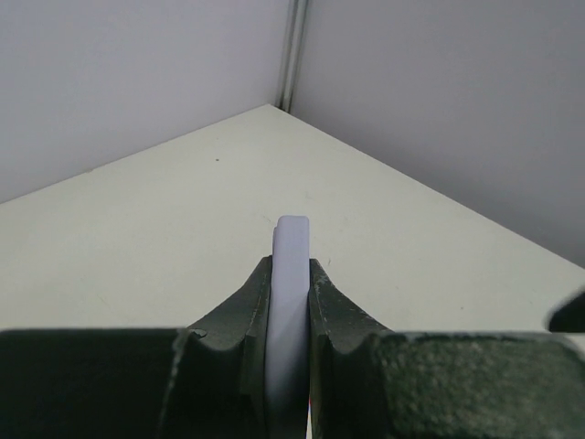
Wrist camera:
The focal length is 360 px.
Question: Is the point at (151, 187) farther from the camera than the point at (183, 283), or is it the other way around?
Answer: the point at (151, 187)

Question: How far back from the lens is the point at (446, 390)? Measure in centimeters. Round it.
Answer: 3 centimetres

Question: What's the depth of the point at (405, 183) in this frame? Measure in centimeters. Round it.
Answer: 63 centimetres

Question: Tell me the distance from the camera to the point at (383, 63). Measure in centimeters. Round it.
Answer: 65 centimetres

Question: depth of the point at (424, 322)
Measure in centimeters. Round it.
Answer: 42 centimetres

